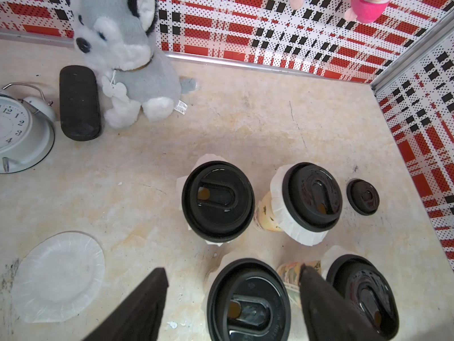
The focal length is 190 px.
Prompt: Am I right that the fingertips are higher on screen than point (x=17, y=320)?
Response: yes

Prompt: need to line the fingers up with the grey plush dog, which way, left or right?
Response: left

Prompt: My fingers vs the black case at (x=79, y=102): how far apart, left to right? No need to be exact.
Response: 12 inches left

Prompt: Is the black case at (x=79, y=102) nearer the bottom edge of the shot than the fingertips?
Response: no

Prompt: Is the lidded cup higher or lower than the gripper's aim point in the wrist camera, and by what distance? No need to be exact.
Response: 4 inches down

